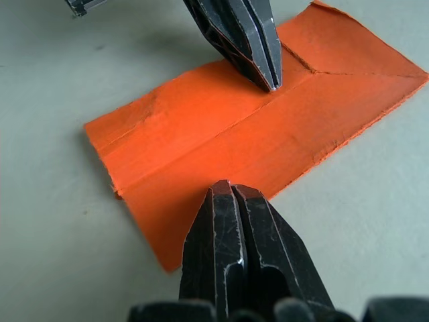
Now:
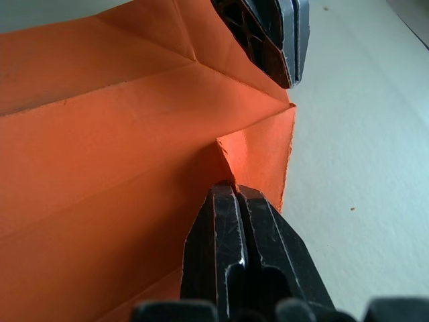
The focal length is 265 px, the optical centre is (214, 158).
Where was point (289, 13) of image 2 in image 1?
moved
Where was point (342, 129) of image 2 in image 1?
out of view
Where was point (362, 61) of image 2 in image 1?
out of view
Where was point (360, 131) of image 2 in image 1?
out of view
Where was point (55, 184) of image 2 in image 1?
[188, 169]
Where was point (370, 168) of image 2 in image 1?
out of view
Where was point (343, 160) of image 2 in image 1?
out of view
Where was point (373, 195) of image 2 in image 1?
out of view
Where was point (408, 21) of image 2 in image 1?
out of view
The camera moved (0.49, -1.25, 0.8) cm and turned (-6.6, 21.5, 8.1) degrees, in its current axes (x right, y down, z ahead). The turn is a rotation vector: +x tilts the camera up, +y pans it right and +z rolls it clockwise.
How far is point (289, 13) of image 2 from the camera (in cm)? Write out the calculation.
Match in image 1: it moved, so can't triangulate
Depth by eye ≈ 9.5 cm
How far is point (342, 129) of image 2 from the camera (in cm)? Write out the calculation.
Match in image 1: out of view, so can't triangulate
Depth by eye ≈ 13.5 cm
